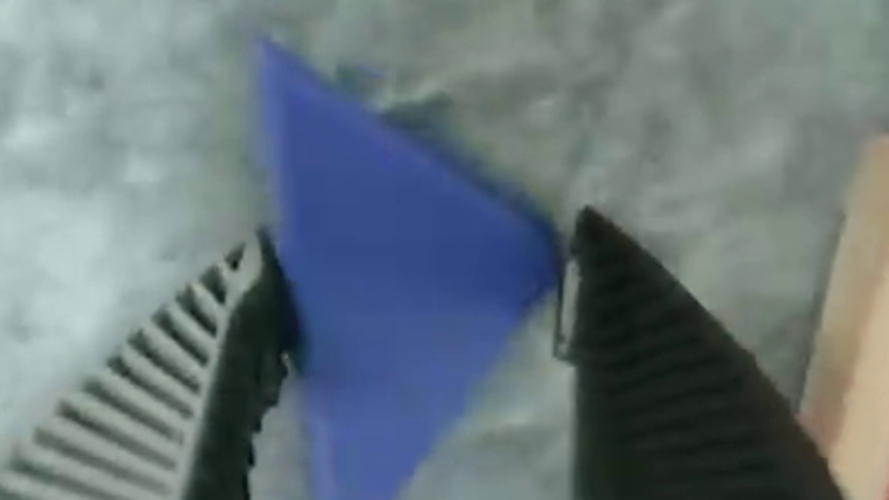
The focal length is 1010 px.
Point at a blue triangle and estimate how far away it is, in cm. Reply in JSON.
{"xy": [412, 266], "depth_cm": 10.9}
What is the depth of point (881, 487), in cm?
12.2
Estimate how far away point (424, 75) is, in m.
0.107
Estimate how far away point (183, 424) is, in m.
0.092
